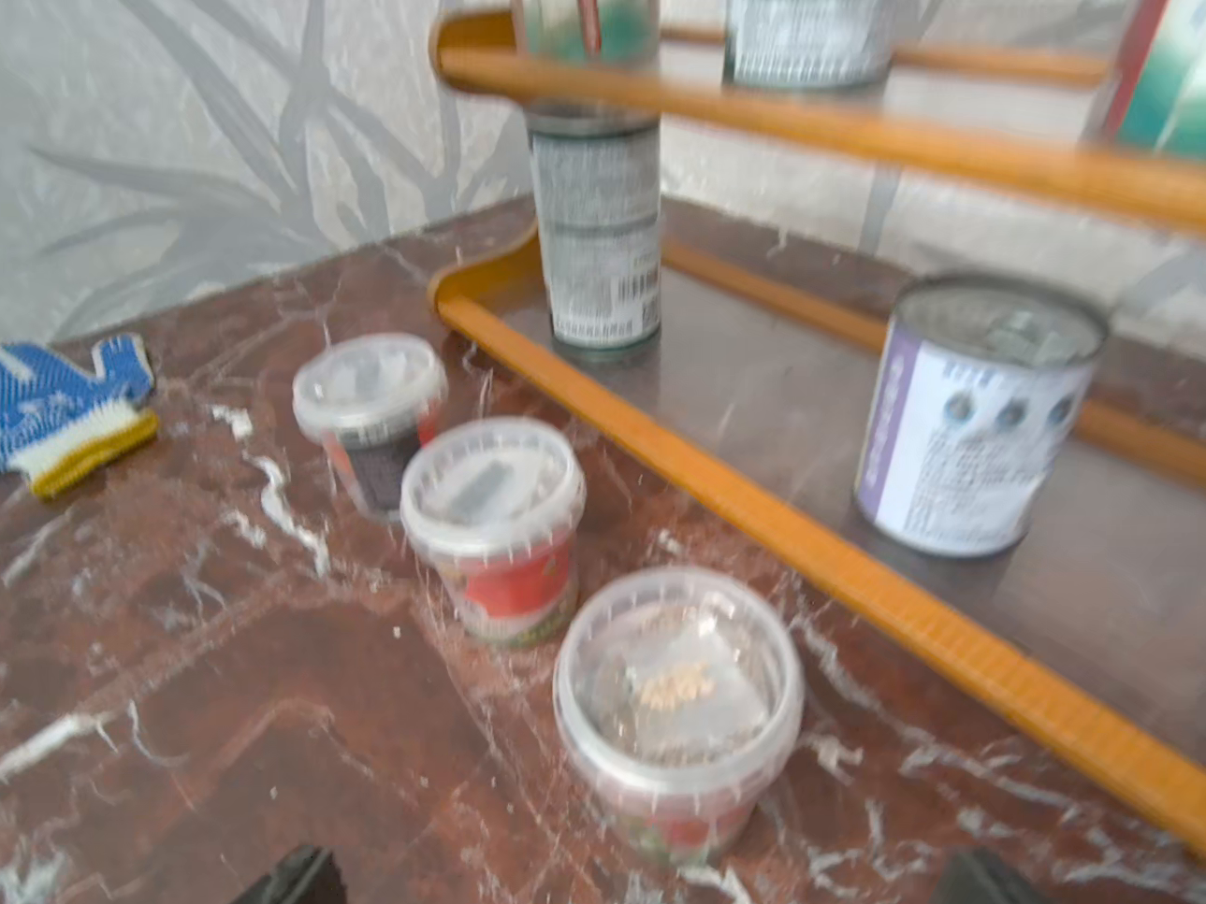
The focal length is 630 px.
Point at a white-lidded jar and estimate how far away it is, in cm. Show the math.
Pixel: (679, 662)
Endpoints: (602, 807), (749, 589)
Span in the image = sqrt((749 - 602)^2 + (807 - 589)^2) = 263 px
Physical span: about 7.1 cm
Depth = focal length * physical span / span in the image = 630 * 7.1 / 263 = 17.0 cm
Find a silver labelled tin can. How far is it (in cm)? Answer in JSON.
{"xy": [991, 351], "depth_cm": 21.8}
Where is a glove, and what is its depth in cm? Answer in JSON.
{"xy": [36, 417], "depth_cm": 40.2}
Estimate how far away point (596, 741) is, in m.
0.162
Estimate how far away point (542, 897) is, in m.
0.197
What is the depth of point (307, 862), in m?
0.093
